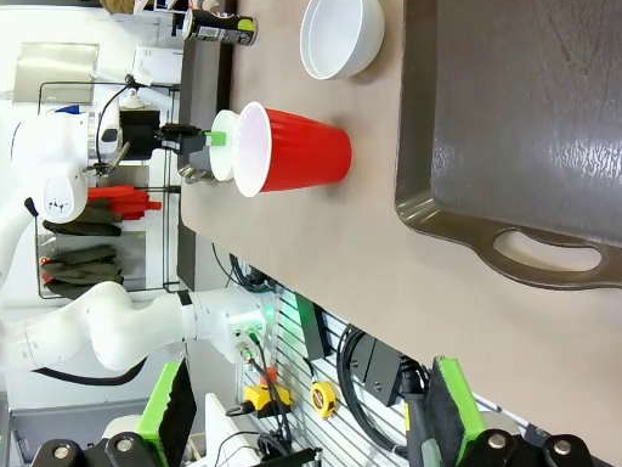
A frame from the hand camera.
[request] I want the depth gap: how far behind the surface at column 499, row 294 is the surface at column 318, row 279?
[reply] 227 mm
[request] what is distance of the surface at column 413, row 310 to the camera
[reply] 398 mm
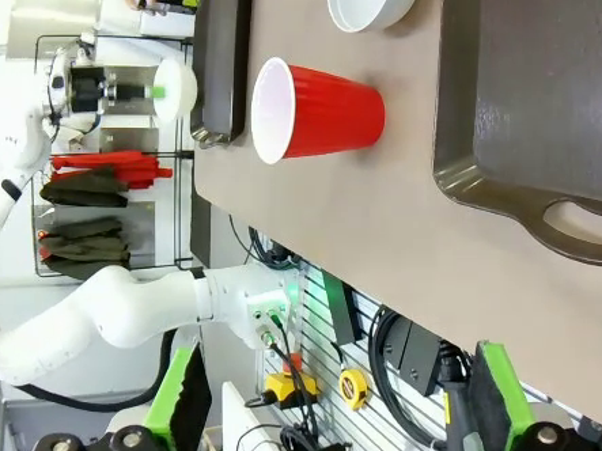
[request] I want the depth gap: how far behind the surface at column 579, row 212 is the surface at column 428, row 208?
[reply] 139 mm
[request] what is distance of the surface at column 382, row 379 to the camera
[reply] 717 mm
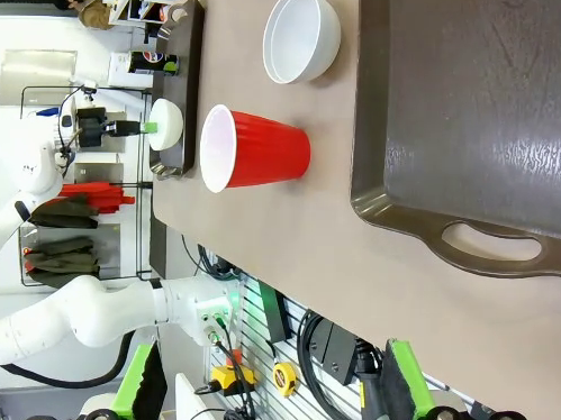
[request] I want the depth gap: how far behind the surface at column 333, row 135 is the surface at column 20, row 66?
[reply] 3212 mm
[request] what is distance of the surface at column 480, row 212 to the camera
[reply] 287 mm
